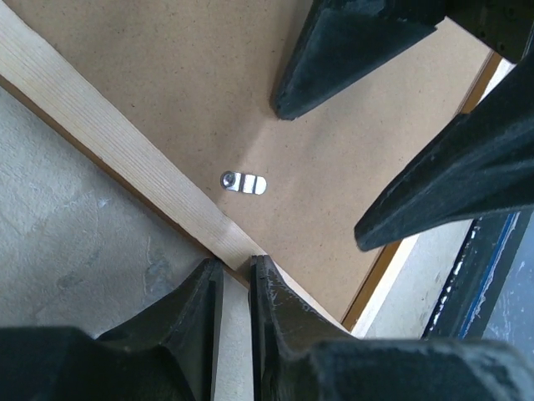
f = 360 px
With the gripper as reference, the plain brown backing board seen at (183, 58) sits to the left.
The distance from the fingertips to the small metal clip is 3 cm.
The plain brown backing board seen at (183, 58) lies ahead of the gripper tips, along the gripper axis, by 4 cm.
